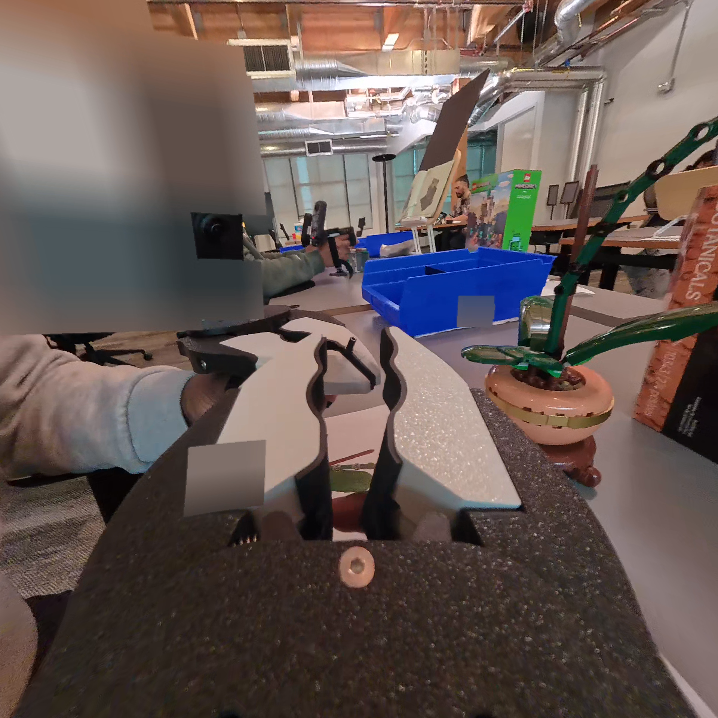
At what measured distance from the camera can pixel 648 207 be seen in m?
3.38

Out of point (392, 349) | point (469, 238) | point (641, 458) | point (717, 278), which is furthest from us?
point (469, 238)

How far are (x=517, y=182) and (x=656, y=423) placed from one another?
77.9 centimetres

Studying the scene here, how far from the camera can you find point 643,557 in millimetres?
173

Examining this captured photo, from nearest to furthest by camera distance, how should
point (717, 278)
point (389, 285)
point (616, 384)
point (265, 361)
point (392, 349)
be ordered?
point (392, 349)
point (265, 361)
point (717, 278)
point (616, 384)
point (389, 285)

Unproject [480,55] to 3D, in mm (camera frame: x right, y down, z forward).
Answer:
(1641, -4104, 4073)

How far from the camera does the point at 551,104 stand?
4491 mm

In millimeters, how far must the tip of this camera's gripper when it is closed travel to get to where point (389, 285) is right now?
541

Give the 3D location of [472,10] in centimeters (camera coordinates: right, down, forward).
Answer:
(140.2, -431.7, 373.4)

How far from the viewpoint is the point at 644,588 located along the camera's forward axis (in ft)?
0.52

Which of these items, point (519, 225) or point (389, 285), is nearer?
point (389, 285)

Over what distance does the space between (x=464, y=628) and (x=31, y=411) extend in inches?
14.97

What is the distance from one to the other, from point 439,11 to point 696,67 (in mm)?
2907

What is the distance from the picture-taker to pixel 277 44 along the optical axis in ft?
11.18

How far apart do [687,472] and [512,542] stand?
27.5 cm

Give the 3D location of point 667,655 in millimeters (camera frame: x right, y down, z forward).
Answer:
(139, 133, 135)

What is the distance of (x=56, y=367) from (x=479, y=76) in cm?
129.5

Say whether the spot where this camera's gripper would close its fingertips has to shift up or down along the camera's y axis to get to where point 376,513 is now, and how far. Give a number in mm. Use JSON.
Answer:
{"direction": "down", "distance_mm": 112}

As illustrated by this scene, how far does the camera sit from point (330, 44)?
3.83m

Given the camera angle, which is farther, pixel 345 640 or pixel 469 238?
pixel 469 238

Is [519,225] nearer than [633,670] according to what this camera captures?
No

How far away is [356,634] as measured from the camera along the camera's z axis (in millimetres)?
42

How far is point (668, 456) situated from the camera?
0.780 ft

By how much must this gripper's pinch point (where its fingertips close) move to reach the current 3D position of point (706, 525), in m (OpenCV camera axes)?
(0.216, 0.113, 0.042)

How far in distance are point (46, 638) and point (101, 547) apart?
302mm

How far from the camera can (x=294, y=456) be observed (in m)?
0.07

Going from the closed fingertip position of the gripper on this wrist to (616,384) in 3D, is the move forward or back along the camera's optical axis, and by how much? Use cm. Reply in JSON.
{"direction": "forward", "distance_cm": 19.2}
